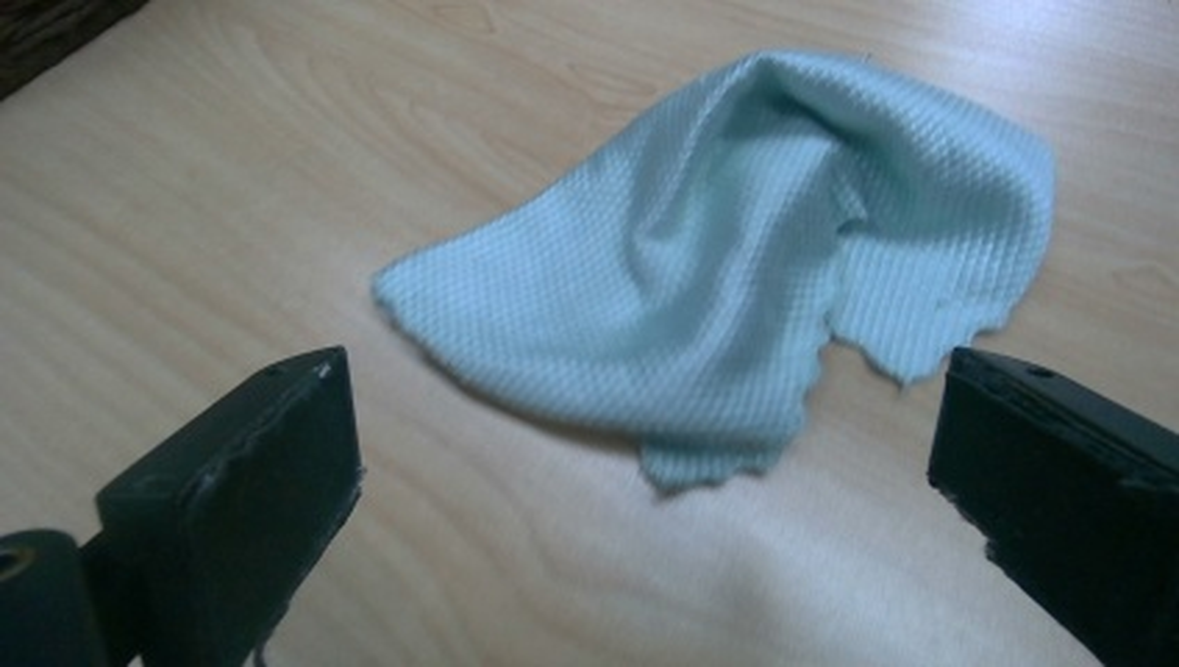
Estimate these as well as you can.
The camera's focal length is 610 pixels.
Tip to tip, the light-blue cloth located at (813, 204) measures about 6.9 inches.
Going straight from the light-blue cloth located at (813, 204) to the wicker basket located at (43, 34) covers 11.9 inches.
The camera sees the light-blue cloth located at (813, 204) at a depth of 7.1 inches.
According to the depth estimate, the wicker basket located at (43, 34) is 9.5 inches from the camera.
